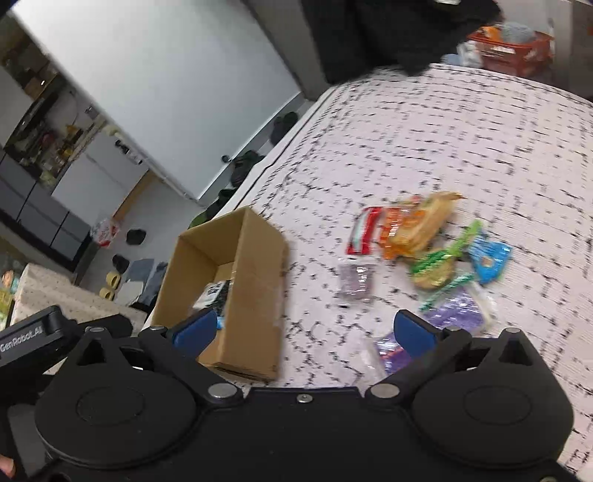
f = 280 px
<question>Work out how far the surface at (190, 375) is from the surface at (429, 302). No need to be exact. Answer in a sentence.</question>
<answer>The estimated distance from the surface at (429, 302) to the surface at (190, 375) is 23 centimetres.</answer>
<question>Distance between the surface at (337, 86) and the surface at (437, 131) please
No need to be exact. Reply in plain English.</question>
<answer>Straight-line distance, the surface at (337, 86) to the surface at (437, 131): 30 centimetres.</answer>
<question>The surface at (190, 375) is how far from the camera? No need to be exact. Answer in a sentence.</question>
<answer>The photo places the surface at (190, 375) at a depth of 6 centimetres.</answer>
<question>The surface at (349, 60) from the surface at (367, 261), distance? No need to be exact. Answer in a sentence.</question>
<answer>Measured in 3D, the distance from the surface at (349, 60) to the surface at (367, 261) is 45 centimetres.</answer>
